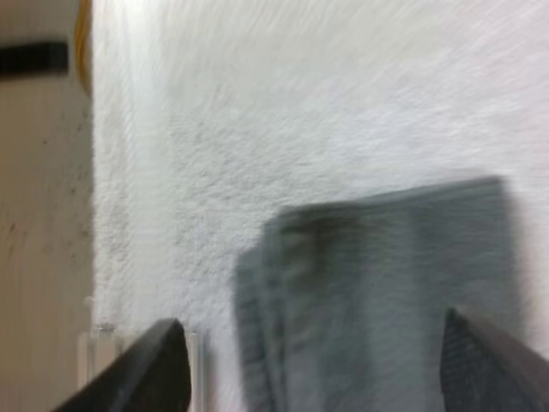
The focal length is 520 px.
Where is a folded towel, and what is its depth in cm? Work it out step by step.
Position in the image: (386, 284)
Endpoints: (235, 331), (523, 284)
Apparent size = √((523 - 235)² + (331 - 284)²) = 292 px
Actual size ≈ 14.5 cm
Depth = focal length · actual size / apparent size = 520 · 14.5 / 292 = 25.8 cm
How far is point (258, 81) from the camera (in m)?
0.277
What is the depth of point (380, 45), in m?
0.262
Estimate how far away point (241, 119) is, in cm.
27.9
